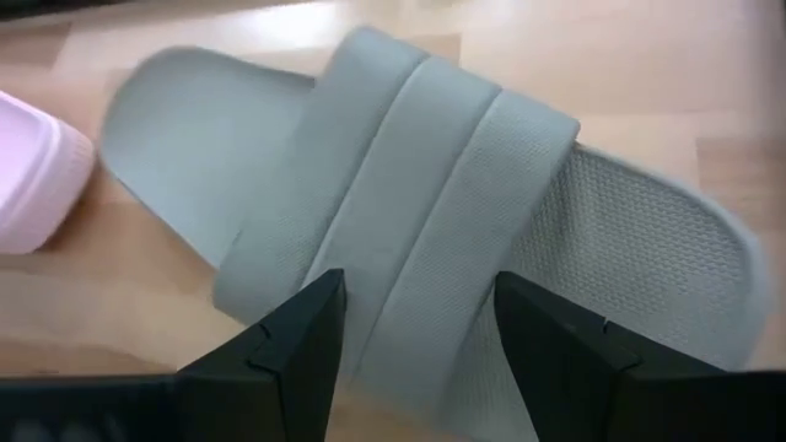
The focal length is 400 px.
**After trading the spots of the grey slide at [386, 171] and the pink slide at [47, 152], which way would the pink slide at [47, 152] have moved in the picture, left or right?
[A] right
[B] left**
A

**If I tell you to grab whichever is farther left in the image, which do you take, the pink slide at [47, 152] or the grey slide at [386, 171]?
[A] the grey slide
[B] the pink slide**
B

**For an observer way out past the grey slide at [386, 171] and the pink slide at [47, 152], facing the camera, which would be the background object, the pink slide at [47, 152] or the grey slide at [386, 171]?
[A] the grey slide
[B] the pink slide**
A

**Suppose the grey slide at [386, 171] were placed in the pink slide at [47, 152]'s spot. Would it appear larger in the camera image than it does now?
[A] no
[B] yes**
A

